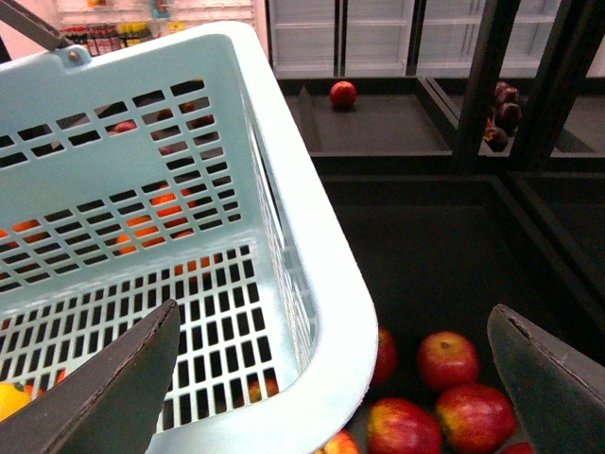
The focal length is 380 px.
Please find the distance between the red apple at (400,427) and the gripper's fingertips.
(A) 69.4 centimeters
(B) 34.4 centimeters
(B)
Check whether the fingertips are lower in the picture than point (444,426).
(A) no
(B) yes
(A)
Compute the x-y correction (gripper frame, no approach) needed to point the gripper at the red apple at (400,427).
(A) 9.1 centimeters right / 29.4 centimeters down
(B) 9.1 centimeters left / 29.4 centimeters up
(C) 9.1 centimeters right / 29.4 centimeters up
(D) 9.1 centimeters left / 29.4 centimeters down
(A)
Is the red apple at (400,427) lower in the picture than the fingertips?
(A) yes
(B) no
(A)
